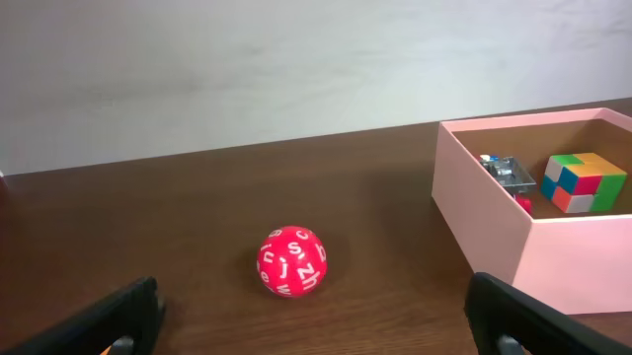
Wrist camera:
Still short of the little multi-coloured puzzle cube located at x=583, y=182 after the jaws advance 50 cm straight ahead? No
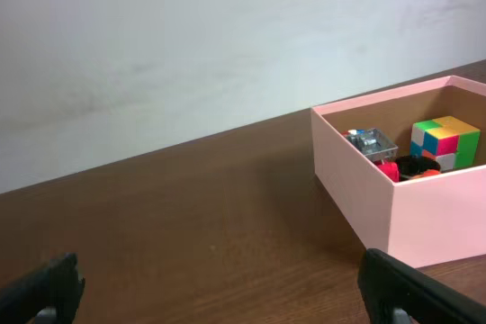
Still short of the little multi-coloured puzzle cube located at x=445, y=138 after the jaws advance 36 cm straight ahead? No
